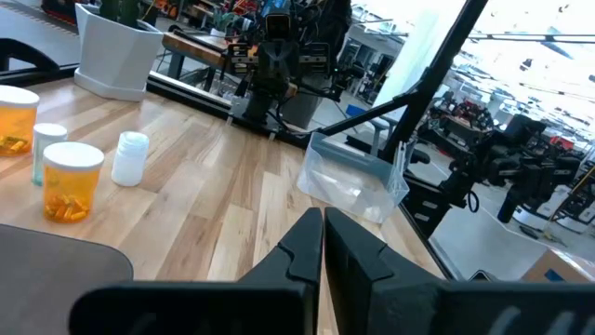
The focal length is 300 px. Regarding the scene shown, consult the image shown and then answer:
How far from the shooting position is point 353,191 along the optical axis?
0.551m

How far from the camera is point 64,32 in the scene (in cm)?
370.6

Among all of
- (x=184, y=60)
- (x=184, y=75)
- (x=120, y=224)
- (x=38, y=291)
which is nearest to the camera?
(x=38, y=291)

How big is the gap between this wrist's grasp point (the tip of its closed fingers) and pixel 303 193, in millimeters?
445

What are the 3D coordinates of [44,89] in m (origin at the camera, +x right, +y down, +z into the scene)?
(-0.433, -0.135, 0.504)

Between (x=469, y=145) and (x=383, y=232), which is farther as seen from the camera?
(x=469, y=145)

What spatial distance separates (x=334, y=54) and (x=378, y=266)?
583mm

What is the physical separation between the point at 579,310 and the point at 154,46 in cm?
69.1

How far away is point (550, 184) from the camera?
776mm

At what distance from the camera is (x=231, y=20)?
2.348m

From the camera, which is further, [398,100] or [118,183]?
[398,100]

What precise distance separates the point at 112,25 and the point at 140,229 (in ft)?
1.319

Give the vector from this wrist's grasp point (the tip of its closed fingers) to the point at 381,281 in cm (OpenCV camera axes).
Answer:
(0.6, 0.3, -5.1)

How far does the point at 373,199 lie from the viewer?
554 mm

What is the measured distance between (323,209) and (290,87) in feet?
0.853

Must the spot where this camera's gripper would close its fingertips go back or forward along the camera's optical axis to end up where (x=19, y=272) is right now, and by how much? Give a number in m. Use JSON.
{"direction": "forward", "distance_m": 0.084}

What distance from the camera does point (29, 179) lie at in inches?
12.60

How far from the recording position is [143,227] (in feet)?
1.067

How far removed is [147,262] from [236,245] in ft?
0.333

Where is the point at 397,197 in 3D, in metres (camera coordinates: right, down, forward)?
(0.180, 0.051, 0.553)

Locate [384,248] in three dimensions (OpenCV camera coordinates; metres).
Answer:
(0.021, 0.019, 0.073)

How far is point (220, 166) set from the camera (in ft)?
1.706

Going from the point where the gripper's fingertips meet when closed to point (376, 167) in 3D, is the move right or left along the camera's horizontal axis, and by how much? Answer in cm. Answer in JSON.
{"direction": "right", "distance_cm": 16.6}

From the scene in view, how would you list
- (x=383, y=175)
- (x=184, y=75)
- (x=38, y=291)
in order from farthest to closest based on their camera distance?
(x=184, y=75), (x=383, y=175), (x=38, y=291)

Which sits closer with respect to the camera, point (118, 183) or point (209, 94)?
point (118, 183)

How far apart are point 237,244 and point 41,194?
21.0 centimetres

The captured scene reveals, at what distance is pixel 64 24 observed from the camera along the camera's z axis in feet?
13.214
